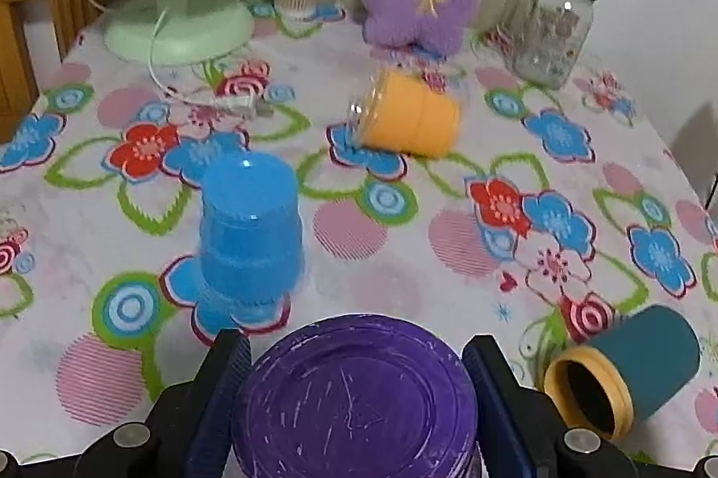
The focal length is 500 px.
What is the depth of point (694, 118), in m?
0.79
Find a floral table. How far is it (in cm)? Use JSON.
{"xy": [427, 231], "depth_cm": 37.1}
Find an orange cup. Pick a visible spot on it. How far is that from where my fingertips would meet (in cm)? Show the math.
Where the fingertips would meet: at (351, 341), depth ≈ 13.1 cm
Orange cup: at (407, 122), depth ≈ 38.6 cm
Ahead = object depth - fingertip depth = 38.6 - 13.1 = 25.5 cm
Right of the fingertips ≈ 4.4 cm
Down from the fingertips ≈ -10.5 cm
Distance = √(ahead² + right² + down²) = √(25.5² + 4.4² + (-10.5)²) = 27.9 cm
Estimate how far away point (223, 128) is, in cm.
41.8
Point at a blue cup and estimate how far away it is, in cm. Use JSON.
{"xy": [250, 238], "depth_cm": 26.2}
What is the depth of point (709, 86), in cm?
73.9
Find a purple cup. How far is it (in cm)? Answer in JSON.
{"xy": [364, 465], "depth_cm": 8.3}
